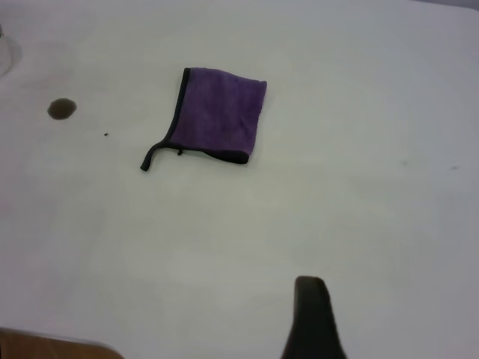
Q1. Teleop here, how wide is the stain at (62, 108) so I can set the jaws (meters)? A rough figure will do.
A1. 0.03 meters

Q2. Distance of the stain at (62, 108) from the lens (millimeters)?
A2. 588 millimeters

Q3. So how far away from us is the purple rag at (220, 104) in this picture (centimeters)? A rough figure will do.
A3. 58 centimeters

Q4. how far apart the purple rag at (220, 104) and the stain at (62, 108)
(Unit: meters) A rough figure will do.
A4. 0.20 meters

